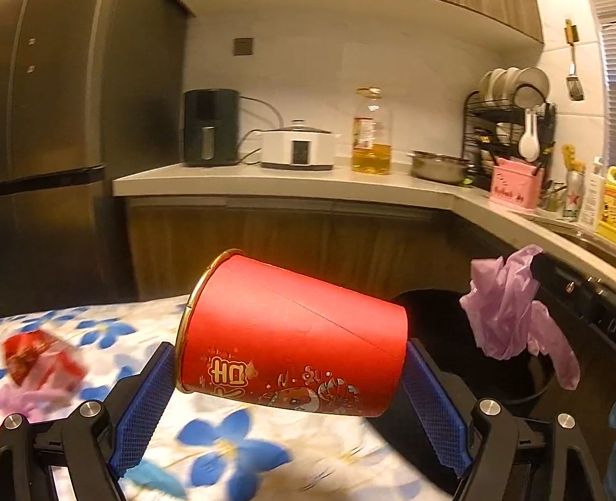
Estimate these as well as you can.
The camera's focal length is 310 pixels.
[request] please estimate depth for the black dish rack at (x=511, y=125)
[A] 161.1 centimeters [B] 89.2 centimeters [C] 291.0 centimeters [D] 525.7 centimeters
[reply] [B]
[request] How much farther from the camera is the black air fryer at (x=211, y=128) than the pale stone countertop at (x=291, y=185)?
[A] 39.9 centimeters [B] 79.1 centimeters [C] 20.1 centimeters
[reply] [C]
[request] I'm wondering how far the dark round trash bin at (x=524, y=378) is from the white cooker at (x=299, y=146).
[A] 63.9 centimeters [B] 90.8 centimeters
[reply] [B]
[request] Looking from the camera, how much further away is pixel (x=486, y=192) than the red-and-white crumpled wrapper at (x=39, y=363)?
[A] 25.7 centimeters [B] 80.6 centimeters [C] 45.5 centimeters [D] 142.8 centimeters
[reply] [B]
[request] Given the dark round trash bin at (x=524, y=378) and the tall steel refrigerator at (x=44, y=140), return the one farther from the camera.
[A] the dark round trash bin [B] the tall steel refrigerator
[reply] [B]
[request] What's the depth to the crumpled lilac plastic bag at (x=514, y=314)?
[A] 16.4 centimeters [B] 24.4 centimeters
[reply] [A]
